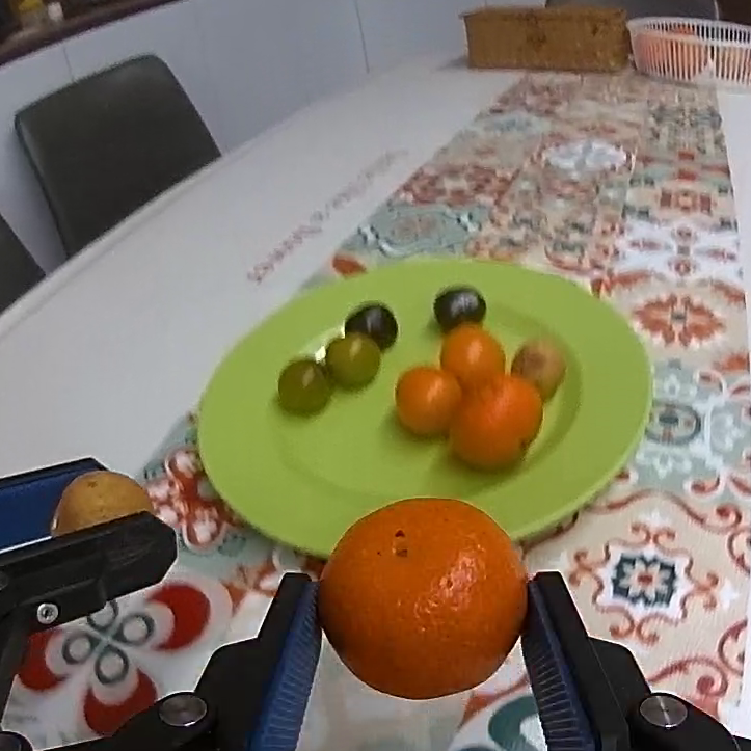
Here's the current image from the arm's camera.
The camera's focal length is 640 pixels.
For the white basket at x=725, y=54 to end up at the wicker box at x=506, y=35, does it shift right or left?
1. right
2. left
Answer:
2. left
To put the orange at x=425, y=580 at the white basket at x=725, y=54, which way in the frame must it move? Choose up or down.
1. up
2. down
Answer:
1. up
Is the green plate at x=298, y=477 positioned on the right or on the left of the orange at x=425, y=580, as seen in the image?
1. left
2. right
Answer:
1. left
